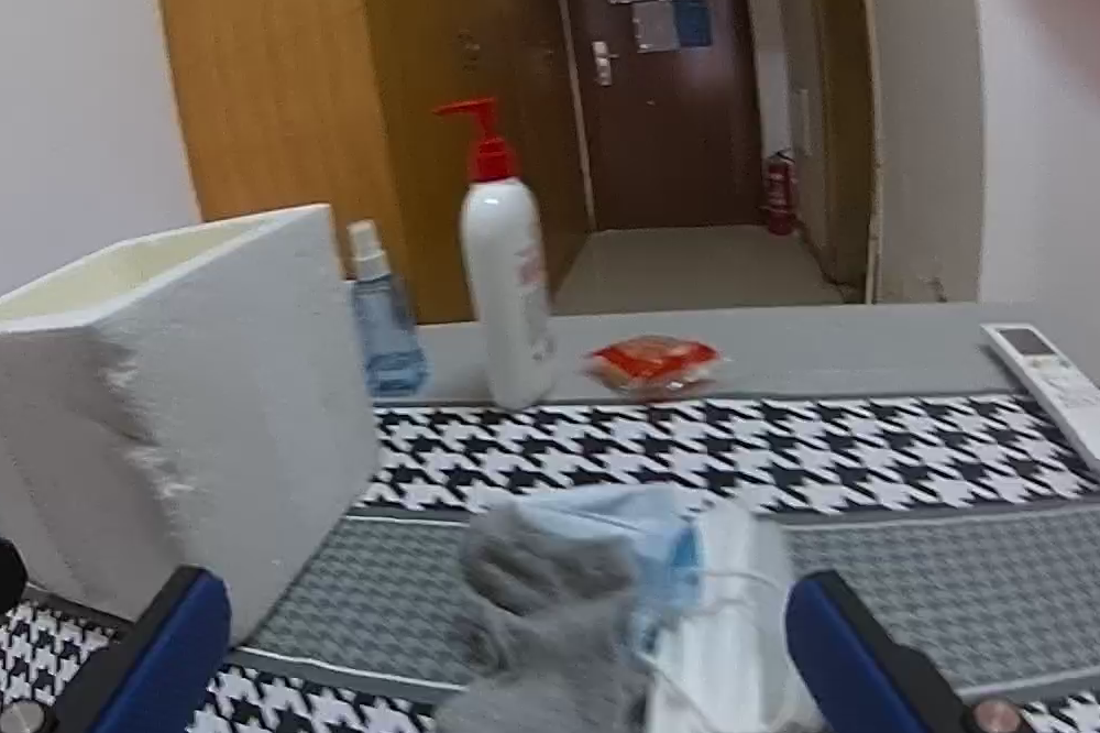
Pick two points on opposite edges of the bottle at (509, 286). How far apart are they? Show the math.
Physical size ≈ 19.7 cm
Edges: (476, 100), (530, 402)
Apparent size = √((530 - 476)² + (402 - 100)²) = 307 px
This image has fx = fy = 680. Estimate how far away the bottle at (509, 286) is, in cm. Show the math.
Distance from the camera = focal length · physical size / apparent size = 680 · 19.7 / 307 = 43.6 cm
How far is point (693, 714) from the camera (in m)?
0.19
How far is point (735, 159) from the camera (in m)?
3.56
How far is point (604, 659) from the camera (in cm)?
19.9
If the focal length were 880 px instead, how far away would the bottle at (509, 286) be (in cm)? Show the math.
Distance from the camera = focal length · physical size / apparent size = 880 · 19.7 / 307 = 56.5 cm
